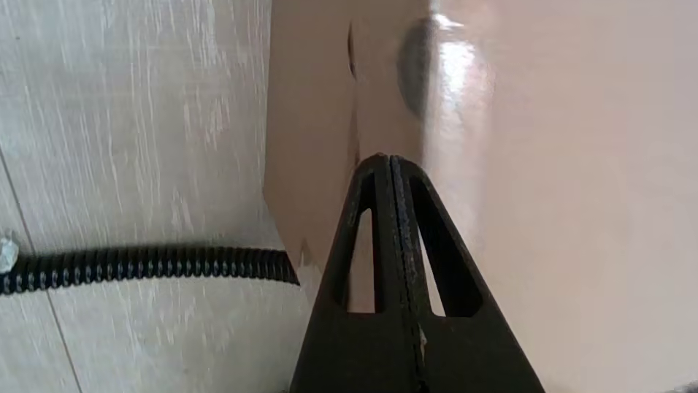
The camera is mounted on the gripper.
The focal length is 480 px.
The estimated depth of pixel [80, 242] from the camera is 28.5 centimetres.
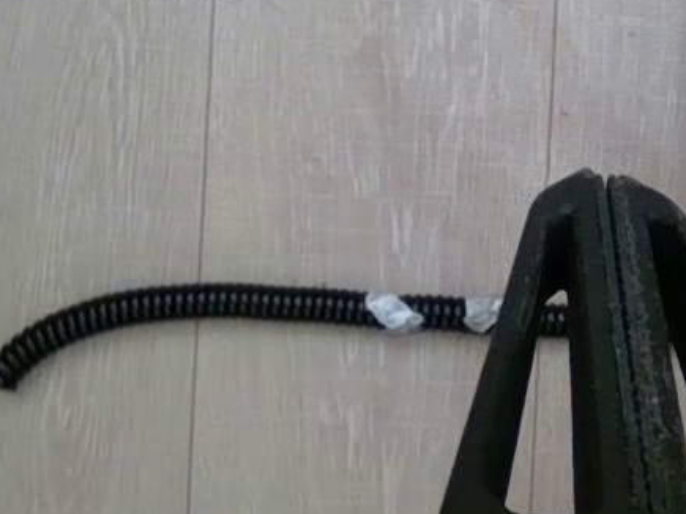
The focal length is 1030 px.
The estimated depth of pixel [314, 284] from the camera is 64.6 centimetres.
